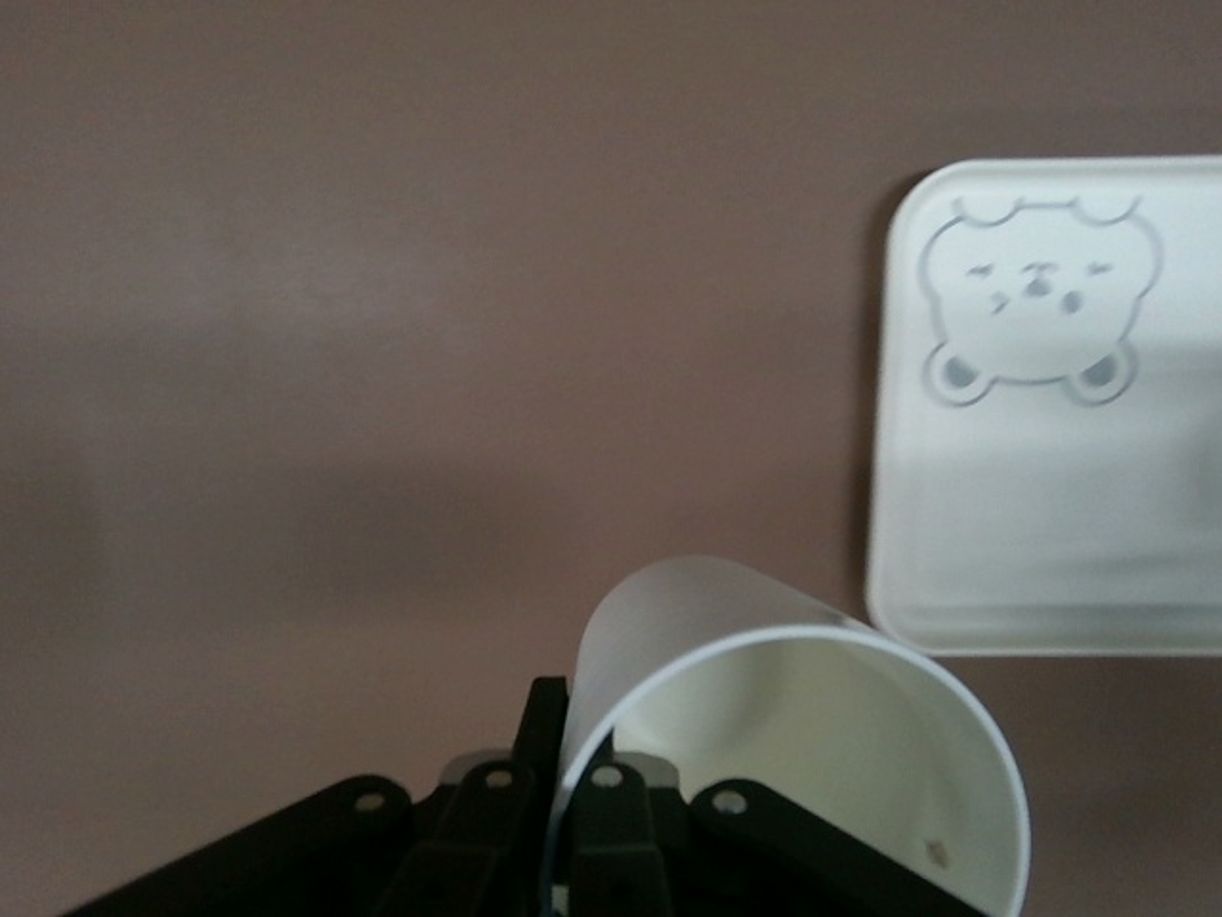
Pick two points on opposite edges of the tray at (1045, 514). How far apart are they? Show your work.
Real size ≈ 22.5 cm
Edge pixels: (1044, 161), (1044, 654)
Size in the image = 654 − 161 = 493 px
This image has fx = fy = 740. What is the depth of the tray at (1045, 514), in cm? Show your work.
Depth = focal length × real size ÷ size in the image = 740 × 22.5 ÷ 493 = 33.8 cm
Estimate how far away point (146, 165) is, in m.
0.33
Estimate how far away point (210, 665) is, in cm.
37.5
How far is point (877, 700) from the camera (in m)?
0.17
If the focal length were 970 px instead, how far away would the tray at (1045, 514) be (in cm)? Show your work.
Depth = focal length × real size ÷ size in the image = 970 × 22.5 ÷ 493 = 44.3 cm
